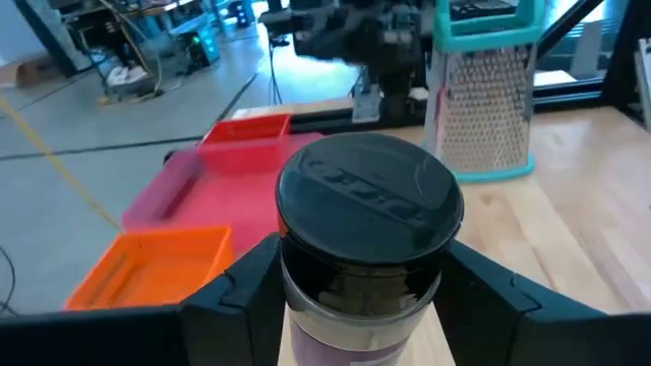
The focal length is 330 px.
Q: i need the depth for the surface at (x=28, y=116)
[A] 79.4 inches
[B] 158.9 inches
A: B
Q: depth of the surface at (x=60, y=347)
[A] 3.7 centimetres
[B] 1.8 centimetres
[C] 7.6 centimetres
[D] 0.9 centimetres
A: A
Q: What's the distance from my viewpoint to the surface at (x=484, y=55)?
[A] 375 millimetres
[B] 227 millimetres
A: A
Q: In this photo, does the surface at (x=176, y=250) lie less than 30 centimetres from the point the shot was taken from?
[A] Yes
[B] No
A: B
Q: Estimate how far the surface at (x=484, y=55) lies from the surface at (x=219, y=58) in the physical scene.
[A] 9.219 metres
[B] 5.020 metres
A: B
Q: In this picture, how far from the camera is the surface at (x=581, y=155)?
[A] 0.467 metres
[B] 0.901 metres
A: A
